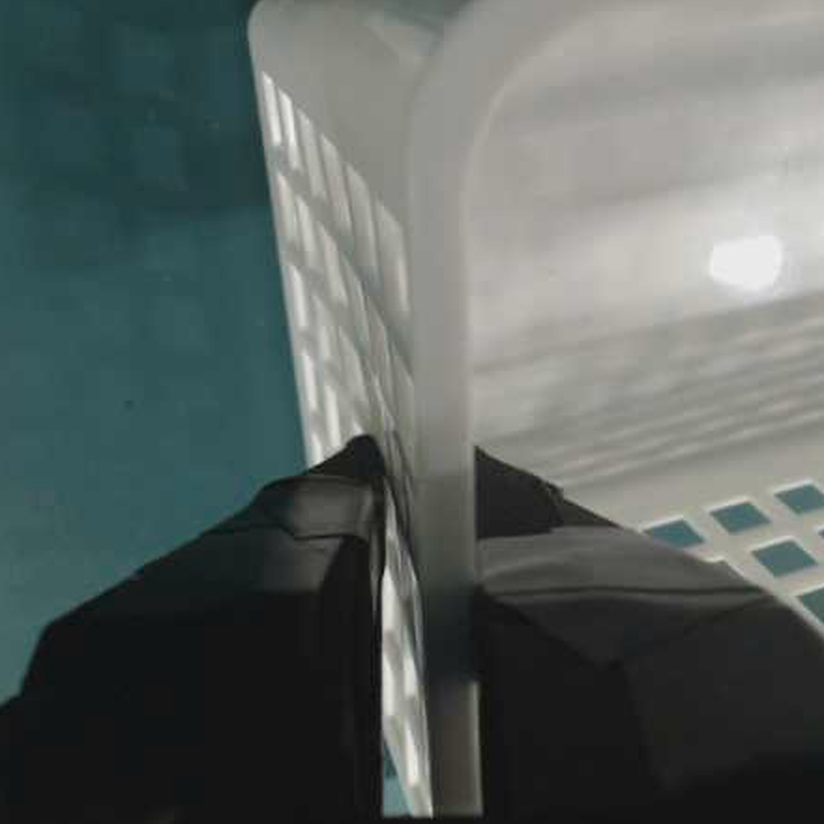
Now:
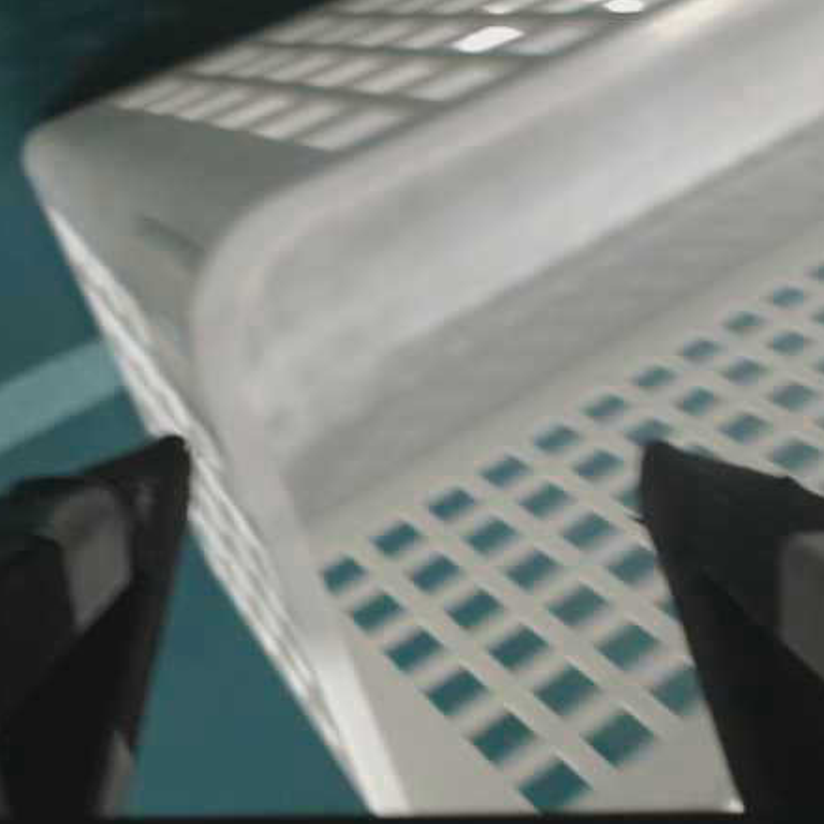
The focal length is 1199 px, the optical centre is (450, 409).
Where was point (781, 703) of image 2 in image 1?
on the gripper
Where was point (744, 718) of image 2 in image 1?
on the gripper
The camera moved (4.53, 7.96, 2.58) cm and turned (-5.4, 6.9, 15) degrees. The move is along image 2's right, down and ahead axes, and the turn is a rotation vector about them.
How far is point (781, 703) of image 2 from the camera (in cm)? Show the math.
Same point in image 1: it moves with the camera, so can't triangulate
Depth by eye ≈ 13.2 cm
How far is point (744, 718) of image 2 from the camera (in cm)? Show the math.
Same point in image 1: it moves with the camera, so can't triangulate
Depth by eye ≈ 13.7 cm
